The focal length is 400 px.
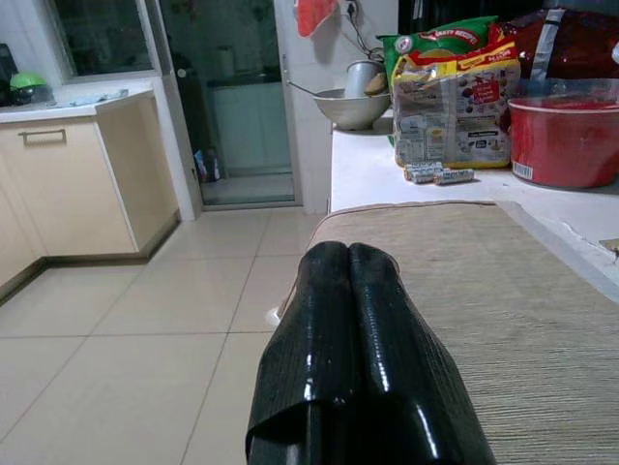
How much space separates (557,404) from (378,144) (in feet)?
1.69

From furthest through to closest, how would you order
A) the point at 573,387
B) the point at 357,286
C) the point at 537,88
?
the point at 537,88
the point at 573,387
the point at 357,286

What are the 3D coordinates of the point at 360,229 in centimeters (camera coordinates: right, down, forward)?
(4.4, -0.4, 36.7)

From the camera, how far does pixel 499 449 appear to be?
0.541ft

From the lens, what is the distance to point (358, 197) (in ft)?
1.47

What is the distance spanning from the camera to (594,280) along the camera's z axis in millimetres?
269

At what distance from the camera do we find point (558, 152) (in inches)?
15.96

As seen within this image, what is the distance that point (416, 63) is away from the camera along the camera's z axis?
1.643 ft

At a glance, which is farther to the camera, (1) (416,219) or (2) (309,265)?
(1) (416,219)

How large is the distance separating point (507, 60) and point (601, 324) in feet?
1.11

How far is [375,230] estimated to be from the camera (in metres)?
0.36

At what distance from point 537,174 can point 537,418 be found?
0.33 meters

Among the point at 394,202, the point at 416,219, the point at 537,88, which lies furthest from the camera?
the point at 537,88

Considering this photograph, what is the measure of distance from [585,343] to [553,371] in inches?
1.33

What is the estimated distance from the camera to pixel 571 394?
0.612 feet

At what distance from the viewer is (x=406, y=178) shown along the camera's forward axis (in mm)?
487

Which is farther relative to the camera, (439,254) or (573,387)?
(439,254)

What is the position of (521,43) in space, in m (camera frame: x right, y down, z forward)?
(0.267, -0.244, 0.497)

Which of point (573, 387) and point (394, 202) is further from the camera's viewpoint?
point (394, 202)

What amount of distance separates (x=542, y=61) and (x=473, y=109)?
110mm

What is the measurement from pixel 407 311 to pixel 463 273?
0.24m

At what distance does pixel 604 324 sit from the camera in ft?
0.75

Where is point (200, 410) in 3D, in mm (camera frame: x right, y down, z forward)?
(-306, 478, 1048)
